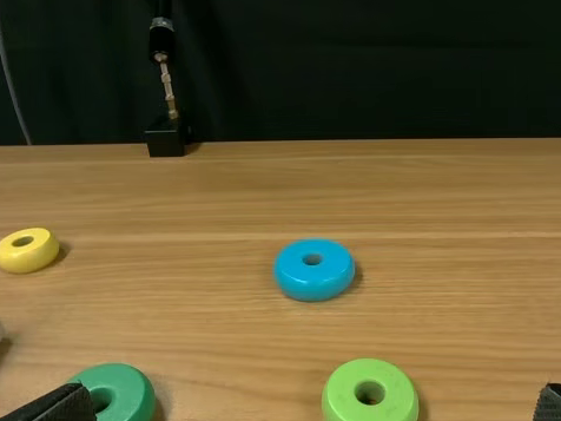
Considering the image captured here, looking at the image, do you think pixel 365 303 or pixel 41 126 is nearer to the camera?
pixel 365 303

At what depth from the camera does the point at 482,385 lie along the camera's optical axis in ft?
0.87

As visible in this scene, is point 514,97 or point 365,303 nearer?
point 365,303

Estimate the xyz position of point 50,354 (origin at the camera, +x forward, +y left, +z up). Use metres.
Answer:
(0.316, 0.158, -0.099)

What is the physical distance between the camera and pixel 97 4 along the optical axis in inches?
26.26

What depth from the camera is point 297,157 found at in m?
0.57

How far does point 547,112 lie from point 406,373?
541mm

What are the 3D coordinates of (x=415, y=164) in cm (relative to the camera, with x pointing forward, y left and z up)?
(53.6, -15.9, 5.4)

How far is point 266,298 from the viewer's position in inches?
13.73

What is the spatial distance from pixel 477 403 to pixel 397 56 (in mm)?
516

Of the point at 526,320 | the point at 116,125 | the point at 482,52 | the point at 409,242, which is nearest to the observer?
the point at 526,320

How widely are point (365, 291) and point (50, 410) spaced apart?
0.29m

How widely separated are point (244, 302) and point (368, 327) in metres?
0.10

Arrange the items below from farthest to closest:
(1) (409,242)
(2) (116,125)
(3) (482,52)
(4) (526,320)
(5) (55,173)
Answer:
(2) (116,125), (3) (482,52), (5) (55,173), (1) (409,242), (4) (526,320)

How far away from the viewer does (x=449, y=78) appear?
64.8 centimetres

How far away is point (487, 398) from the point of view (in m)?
0.26

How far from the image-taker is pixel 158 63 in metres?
0.59

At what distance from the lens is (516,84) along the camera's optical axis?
63.6cm

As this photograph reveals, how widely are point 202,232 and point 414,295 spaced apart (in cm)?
20.6

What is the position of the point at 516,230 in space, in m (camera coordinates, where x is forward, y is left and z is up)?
(0.402, -0.215, -0.018)

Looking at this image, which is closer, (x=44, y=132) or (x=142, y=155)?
(x=142, y=155)

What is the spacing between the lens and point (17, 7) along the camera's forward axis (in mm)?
686
